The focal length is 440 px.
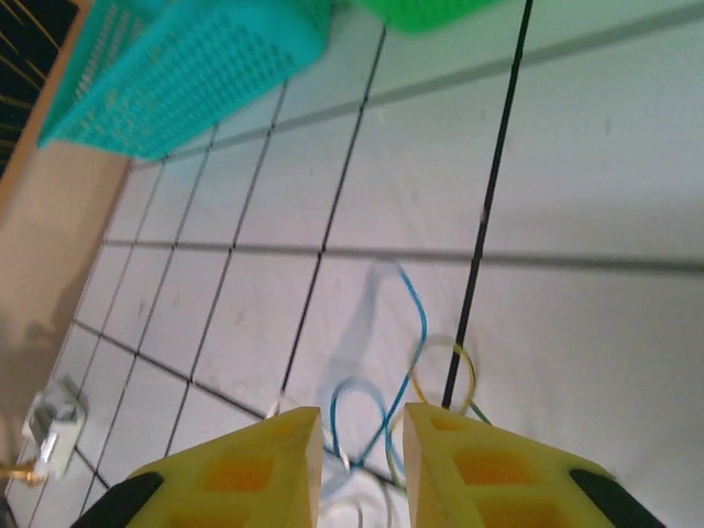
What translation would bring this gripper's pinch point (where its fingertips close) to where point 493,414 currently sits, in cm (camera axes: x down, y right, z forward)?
(2.0, 5.1, 6.9)

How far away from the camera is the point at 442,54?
0.795 feet

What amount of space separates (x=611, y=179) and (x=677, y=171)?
0.79 inches

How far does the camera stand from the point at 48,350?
56.8 centimetres

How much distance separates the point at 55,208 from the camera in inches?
22.19

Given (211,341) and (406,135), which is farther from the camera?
(211,341)

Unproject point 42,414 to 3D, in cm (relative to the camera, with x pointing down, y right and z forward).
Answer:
(14.2, -30.2, 41.9)

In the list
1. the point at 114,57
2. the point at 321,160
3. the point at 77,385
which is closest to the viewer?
the point at 321,160

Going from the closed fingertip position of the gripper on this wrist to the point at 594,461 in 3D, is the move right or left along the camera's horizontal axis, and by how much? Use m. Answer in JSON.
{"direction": "right", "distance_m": 0.075}

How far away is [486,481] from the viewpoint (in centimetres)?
7.1

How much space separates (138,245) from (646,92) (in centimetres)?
44.9

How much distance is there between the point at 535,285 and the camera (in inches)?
6.61

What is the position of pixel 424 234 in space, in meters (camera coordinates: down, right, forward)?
(-0.016, 0.035, 0.211)

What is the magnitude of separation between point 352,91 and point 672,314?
225mm

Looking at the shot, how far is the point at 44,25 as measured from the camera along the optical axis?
547 mm

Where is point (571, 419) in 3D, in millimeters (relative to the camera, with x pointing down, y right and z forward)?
(51, 74, 145)

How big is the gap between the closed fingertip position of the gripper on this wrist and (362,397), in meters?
0.12

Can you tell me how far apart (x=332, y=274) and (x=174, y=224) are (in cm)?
23.3

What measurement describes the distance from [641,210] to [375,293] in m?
0.12

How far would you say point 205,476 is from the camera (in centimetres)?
6.7

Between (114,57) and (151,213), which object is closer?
(151,213)

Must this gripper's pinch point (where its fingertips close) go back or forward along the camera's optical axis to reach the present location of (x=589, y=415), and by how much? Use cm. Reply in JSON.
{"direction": "forward", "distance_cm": 4.9}

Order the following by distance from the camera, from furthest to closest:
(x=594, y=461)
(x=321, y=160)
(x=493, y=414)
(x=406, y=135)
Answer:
(x=321, y=160) > (x=406, y=135) > (x=493, y=414) > (x=594, y=461)

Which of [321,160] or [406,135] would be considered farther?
[321,160]

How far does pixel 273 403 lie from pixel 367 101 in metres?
0.19

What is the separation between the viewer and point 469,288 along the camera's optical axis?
0.611 ft

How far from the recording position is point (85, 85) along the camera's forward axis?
47.4 cm
